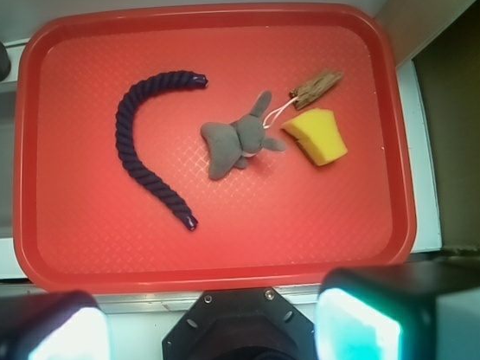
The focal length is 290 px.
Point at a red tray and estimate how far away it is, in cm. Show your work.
Location: (213, 257)
Edge pixels: (16, 156), (405, 138)
Span in pixels = √((405 − 16)² + (156 − 138)²) = 389 px
Real span ≈ 40.9 cm
Distance from the camera = focal length × real span / span in pixels = 290 × 40.9 / 389 = 30.5 cm
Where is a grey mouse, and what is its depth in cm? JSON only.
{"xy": [240, 145], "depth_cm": 28.3}
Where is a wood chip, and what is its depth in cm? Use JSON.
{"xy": [316, 85], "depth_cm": 29.8}
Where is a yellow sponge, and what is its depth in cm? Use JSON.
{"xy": [317, 138], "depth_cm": 28.1}
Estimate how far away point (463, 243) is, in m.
0.282
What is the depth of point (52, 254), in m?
0.292
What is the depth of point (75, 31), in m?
0.310
